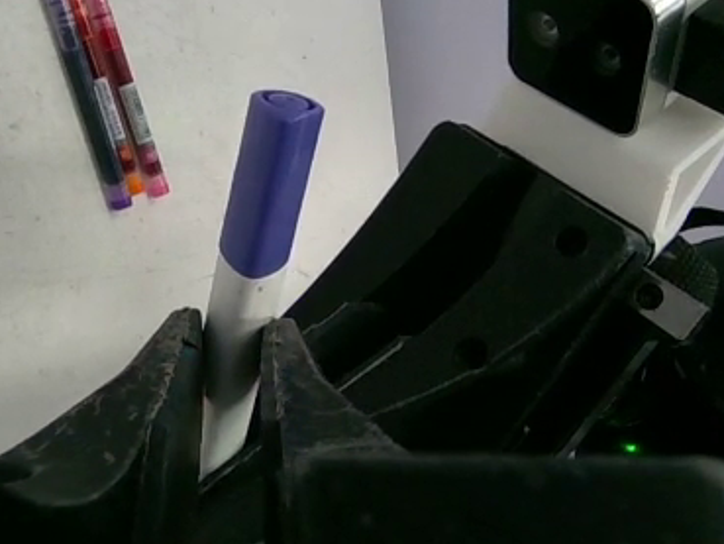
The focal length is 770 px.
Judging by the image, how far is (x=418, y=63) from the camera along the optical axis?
776 millimetres

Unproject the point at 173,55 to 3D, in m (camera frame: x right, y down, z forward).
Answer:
(-0.103, -0.119, 0.410)

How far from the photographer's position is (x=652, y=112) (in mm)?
191

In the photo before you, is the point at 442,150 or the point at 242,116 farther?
the point at 242,116

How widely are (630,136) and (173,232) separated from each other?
0.27 metres

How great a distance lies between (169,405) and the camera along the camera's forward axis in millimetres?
97

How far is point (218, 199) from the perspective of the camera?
44.6 centimetres

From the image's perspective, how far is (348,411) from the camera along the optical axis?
0.10 m

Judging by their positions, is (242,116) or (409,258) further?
(242,116)

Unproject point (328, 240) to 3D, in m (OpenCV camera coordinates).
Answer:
(-0.027, -0.024, 0.590)

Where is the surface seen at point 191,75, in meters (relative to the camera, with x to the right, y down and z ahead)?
(-0.097, -0.111, 0.425)

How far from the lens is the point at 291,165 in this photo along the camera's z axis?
12.4cm

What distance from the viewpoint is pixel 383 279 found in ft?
0.61

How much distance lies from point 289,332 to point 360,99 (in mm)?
561

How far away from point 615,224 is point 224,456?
97mm

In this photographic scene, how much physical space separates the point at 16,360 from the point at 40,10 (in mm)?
151

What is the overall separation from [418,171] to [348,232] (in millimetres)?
433

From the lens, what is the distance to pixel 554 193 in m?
0.19

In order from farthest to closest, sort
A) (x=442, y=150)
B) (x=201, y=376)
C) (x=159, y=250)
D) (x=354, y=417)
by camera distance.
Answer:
(x=159, y=250) → (x=442, y=150) → (x=201, y=376) → (x=354, y=417)

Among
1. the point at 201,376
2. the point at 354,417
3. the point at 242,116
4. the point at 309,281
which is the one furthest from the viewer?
the point at 309,281

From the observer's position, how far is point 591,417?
0.636 feet

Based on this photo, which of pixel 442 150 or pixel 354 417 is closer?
pixel 354 417

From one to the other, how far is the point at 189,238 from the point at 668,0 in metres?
0.30
